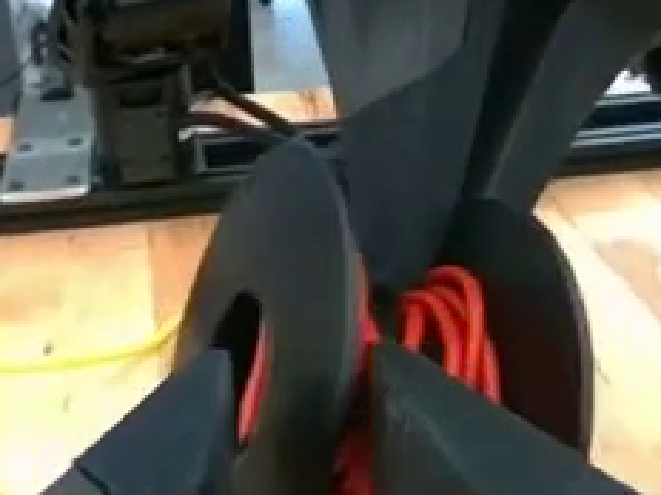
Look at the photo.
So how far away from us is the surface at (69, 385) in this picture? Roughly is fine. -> It's roughly 39cm from the lens.
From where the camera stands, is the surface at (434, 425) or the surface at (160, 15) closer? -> The surface at (434, 425) is nearer the lens.
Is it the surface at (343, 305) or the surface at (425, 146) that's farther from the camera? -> The surface at (425, 146).
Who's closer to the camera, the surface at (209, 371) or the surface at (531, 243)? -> The surface at (209, 371), it seems.
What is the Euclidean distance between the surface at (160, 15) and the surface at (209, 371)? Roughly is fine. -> It's about 38cm.
